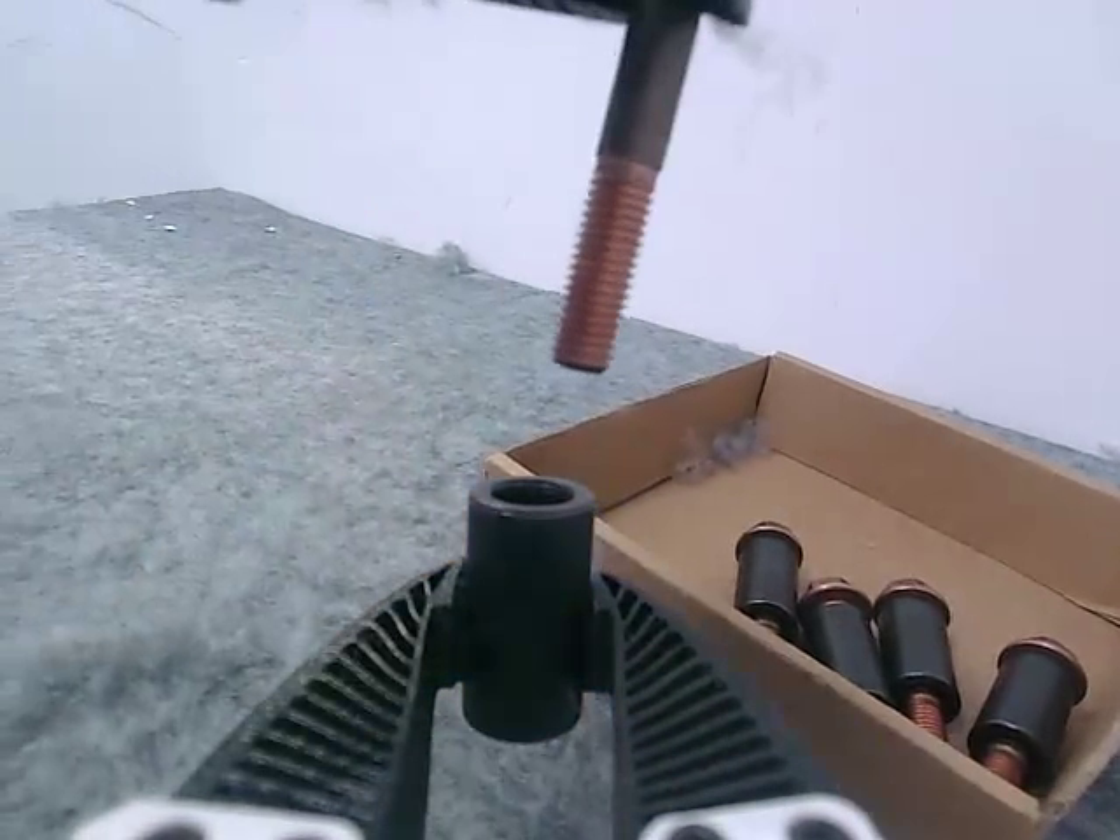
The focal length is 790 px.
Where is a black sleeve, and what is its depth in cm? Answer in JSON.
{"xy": [529, 587], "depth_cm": 11.5}
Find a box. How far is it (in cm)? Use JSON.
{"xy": [980, 490], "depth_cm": 29.5}
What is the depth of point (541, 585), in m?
0.115
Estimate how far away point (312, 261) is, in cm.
55.3
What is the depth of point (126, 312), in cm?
44.0
